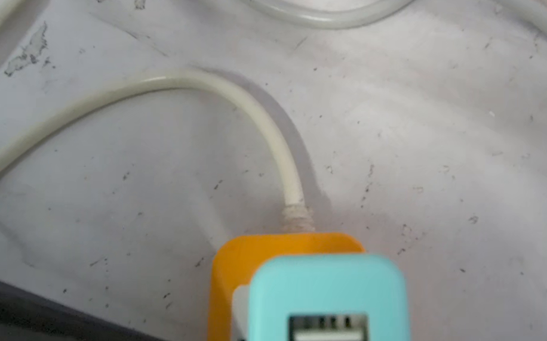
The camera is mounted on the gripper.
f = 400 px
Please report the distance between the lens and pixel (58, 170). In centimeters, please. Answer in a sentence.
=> Pixel (58, 170) is at a depth of 18.2 cm.
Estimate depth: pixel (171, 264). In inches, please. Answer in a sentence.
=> In this image, the depth of pixel (171, 264) is roughly 6.4 in.
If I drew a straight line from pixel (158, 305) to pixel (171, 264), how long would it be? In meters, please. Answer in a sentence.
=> A string stretched from pixel (158, 305) to pixel (171, 264) would measure 0.014 m.
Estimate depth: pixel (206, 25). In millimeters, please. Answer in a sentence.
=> Pixel (206, 25) appears at a camera distance of 194 mm.
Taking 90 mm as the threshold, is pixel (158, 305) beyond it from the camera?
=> Yes
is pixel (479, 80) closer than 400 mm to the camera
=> Yes
